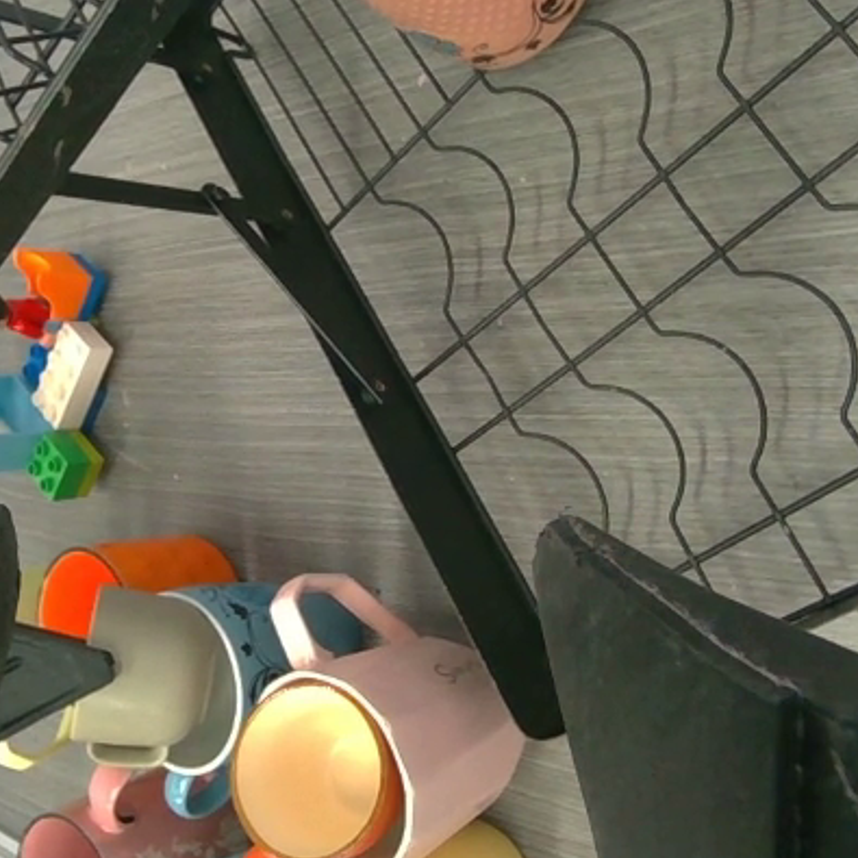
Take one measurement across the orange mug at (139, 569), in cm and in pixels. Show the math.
Actual span ≈ 10.2 cm
Edge pixels: (36, 609), (209, 543)
Span in the image = √((209 - 36)² + (609 - 543)²) = 185 px
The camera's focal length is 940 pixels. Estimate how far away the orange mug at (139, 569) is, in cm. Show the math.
Distance = focal length × actual span / span in the image = 940 × 10.2 / 185 = 51.8 cm
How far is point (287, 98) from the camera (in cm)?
48.3
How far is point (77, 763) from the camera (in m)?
0.647
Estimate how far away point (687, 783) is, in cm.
9.3
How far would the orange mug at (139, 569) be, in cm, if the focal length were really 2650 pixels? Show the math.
Distance = focal length × actual span / span in the image = 2650 × 10.2 / 185 = 146.1 cm
